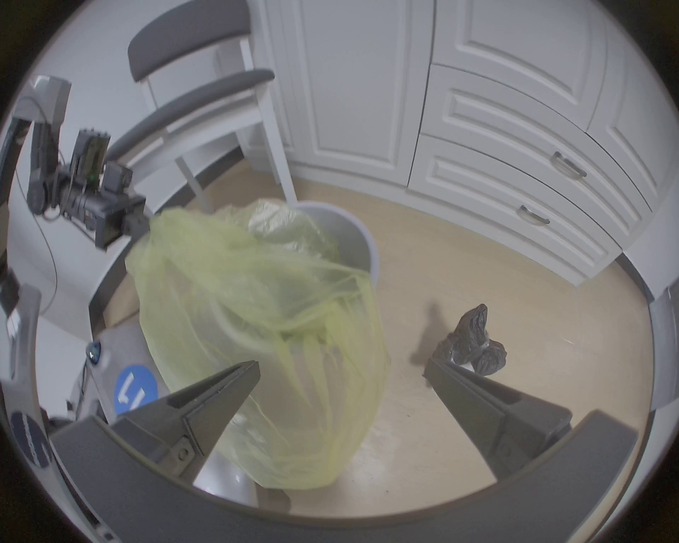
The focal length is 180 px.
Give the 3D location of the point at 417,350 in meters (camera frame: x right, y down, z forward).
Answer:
(0.177, 0.176, 0.376)

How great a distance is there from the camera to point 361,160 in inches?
21.46

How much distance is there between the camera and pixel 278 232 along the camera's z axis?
278 millimetres

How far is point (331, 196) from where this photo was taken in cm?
67.0

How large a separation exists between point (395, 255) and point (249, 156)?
0.83m

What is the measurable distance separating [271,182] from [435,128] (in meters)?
0.69

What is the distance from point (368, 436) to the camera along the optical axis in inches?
11.47

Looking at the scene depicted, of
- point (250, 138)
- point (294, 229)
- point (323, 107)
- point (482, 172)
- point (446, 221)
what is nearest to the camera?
point (294, 229)

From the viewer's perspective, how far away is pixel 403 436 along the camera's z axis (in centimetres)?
28.4

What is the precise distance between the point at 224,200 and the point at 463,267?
3.229 feet

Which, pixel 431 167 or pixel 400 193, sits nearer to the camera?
pixel 431 167

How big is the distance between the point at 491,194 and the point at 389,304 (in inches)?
16.95

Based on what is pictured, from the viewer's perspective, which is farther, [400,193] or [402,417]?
[400,193]

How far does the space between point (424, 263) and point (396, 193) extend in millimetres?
271

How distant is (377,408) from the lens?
320mm

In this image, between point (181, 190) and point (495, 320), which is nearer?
point (495, 320)

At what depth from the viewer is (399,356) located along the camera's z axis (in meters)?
0.37

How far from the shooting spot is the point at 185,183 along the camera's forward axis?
715 millimetres

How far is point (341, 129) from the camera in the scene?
485 mm

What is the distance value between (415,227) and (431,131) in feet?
0.95

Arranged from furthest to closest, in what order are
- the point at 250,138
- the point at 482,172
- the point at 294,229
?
1. the point at 250,138
2. the point at 482,172
3. the point at 294,229

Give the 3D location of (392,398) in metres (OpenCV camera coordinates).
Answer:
(0.110, 0.264, 0.328)

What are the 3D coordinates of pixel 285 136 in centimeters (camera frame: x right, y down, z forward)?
(-20.3, -51.5, 58.6)
